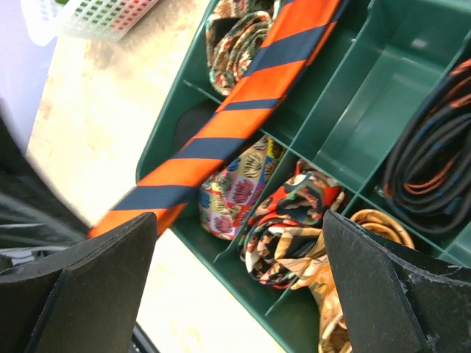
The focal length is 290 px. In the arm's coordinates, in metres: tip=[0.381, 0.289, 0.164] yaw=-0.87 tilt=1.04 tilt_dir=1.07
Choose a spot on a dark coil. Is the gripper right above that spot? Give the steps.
Dark coil: at (434, 169)
Spot straight below the gripper: (293, 210)
Offset right in the picture ≈ 0.089 m
Offset up in the picture ≈ 0.027 m
Picture right, in the arm's axes = (cos(yaw), sin(yaw)) = (cos(-0.87), sin(-0.87)) = (0.645, -0.764)
Picture up, in the arm's axes = (-sin(yaw), cos(yaw)) = (0.764, 0.645)
Move = offset right · picture right + offset up · picture up = 0.089 · (0.645, -0.764) + 0.027 · (0.764, 0.645) = (0.078, -0.051) m
Target = tip + move = (0.381, 0.289) + (0.078, -0.051) = (0.459, 0.238) m
Length of the move = √(0.078² + (-0.051)²) = 0.093 m
Lined up (within 0.02 m)? 0.093 ≥ 0.02, so no
